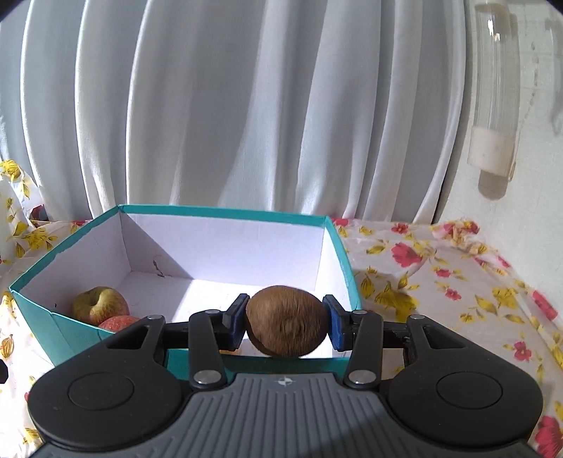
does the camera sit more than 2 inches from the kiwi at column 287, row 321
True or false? True
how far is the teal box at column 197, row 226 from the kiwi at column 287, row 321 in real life About 9.5 inches
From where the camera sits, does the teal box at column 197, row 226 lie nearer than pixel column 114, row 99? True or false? True
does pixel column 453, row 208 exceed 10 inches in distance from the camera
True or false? True
